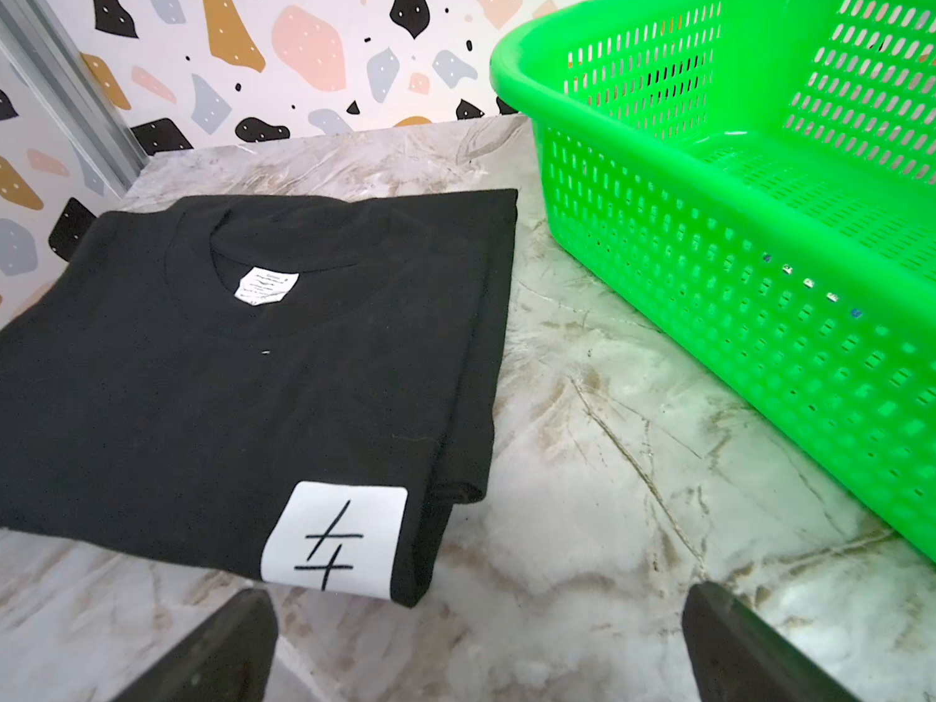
> What's the forward offset of the black t-shirt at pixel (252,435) from the fingertips along the tool axis?
9.1 cm.
> What is the separation between the fingertips and the green basket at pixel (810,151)?
35.5 cm.
> Horizontal alignment with the black t-shirt requires moving which way, left or right?
Left.
